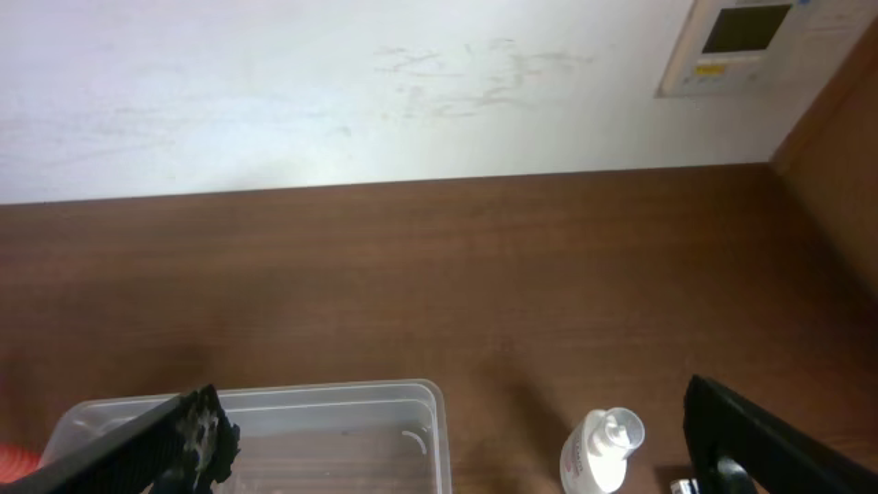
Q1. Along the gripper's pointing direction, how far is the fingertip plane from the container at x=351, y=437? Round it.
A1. 10 inches more.

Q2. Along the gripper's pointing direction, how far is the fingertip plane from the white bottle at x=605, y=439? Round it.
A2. 6 inches more.

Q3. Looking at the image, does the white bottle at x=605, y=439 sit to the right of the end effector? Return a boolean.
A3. True

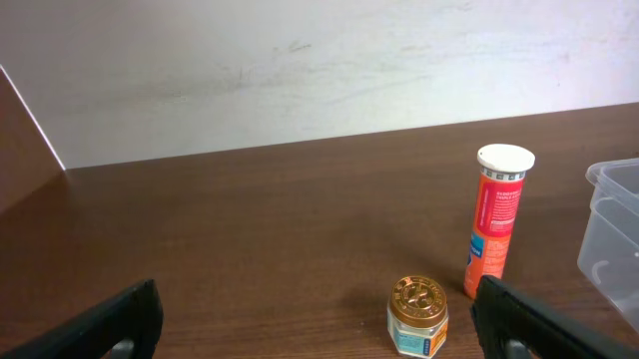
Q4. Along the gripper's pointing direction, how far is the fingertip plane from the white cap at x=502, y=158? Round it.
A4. 5 inches more.

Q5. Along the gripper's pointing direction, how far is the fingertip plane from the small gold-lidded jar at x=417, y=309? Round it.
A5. 3 inches more.

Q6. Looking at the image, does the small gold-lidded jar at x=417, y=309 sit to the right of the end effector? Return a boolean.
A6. True

